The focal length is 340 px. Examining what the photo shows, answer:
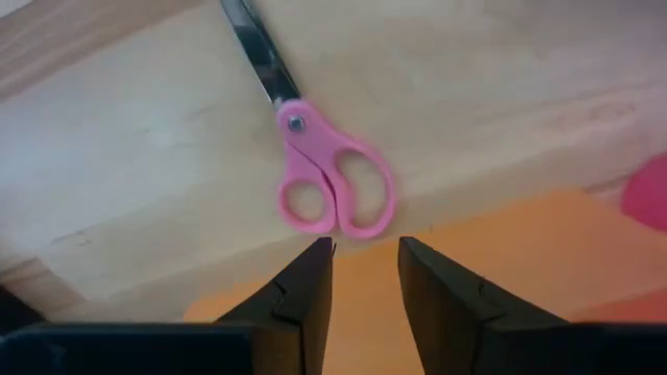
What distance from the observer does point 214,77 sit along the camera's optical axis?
0.133m

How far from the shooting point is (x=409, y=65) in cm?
13.2

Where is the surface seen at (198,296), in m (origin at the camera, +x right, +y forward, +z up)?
(-0.082, 0.200, -0.063)

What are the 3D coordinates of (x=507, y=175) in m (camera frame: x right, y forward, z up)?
(0.081, 0.160, 0.007)

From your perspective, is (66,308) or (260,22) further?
(66,308)

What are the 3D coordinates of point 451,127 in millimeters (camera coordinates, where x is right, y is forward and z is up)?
(50, 147, 28)

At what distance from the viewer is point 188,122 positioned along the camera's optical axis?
14.3cm

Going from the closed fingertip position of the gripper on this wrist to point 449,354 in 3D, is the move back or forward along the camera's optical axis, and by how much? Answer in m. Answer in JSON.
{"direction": "back", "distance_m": 0.039}

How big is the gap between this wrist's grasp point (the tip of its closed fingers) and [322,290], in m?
0.035

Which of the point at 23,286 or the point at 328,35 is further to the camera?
the point at 23,286

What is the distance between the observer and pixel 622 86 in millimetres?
138

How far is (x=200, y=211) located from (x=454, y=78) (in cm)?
13.2

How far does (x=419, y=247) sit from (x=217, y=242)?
0.392 feet

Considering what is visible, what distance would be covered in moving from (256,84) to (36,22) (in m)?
0.080

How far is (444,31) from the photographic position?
126mm

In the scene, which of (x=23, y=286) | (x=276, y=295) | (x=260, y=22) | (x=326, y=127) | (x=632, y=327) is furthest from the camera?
(x=23, y=286)

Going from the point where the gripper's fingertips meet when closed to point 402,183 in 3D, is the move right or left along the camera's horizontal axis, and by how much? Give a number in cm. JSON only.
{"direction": "right", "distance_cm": 2.2}

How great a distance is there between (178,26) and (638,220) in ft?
0.757

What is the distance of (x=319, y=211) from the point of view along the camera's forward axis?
16.9cm

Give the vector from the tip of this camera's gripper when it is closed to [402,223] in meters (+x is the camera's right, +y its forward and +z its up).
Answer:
(0.024, 0.064, 0.002)

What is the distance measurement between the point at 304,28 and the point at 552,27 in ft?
0.306

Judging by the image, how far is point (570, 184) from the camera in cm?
16.3

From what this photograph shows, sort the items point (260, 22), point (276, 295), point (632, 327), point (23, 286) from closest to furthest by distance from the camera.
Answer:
point (632, 327)
point (276, 295)
point (260, 22)
point (23, 286)

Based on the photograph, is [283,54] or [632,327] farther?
[283,54]

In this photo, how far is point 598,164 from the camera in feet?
0.517

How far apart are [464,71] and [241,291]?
16.0 cm

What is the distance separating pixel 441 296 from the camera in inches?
2.89
